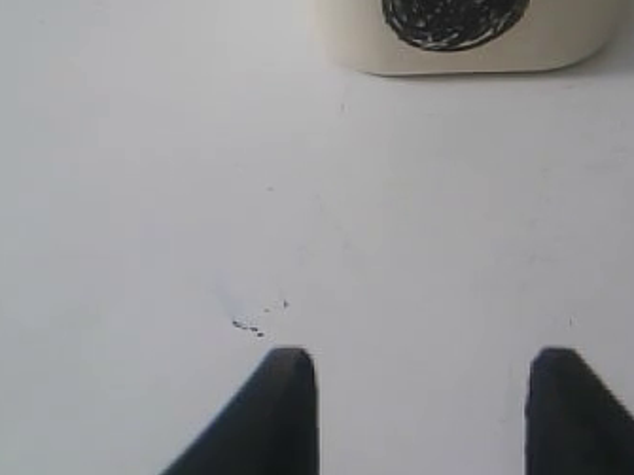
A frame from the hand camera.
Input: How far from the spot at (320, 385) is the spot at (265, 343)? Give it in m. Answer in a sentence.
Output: The segment joining the spot at (265, 343) and the spot at (320, 385) has a length of 0.026 m.
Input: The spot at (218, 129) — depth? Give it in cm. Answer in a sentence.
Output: The camera is separated from the spot at (218, 129) by 40.4 cm.
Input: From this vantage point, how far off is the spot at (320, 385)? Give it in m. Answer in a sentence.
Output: Relative to the camera, the spot at (320, 385) sits at a depth of 0.287 m.
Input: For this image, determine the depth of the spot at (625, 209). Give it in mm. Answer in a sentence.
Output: The range from the camera to the spot at (625, 209) is 334 mm.
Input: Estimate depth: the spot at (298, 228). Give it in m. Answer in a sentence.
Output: The spot at (298, 228) has a depth from the camera of 0.347 m.
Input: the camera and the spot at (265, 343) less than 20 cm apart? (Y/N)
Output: N
